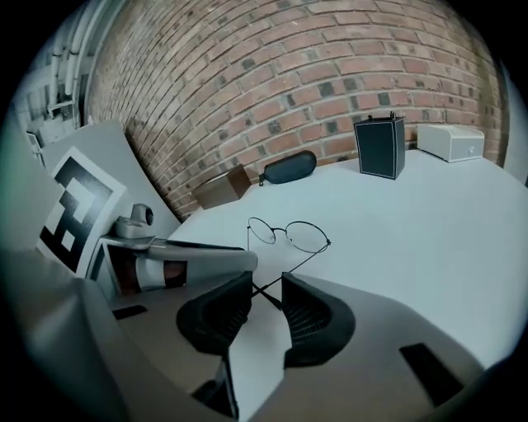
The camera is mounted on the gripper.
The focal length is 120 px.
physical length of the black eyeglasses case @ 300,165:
183 mm.
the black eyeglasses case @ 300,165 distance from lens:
326 mm.
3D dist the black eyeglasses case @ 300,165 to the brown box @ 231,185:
225 mm.
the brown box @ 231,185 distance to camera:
395 mm.
